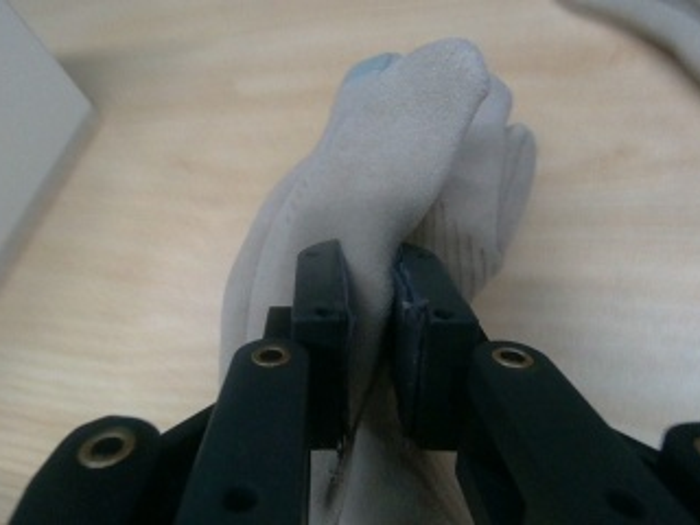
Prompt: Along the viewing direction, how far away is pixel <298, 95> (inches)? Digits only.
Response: 10.5

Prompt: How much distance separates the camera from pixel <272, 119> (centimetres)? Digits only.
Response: 26.1

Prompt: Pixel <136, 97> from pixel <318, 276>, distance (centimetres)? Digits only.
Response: 27.4

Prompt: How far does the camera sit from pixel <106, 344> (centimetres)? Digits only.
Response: 20.5

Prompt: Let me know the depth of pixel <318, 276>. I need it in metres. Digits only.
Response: 0.091

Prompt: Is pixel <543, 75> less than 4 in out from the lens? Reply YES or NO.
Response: NO

